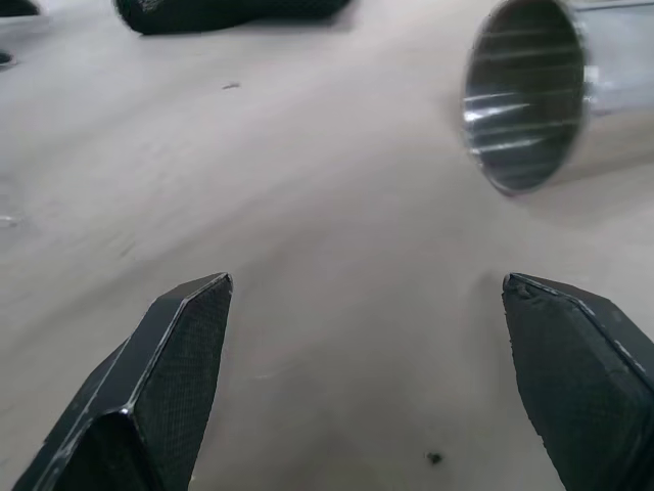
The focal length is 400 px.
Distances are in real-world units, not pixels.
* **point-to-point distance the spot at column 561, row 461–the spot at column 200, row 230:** 120 mm
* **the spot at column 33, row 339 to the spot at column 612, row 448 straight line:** 142 mm
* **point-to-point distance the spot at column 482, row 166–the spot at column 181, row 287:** 111 mm
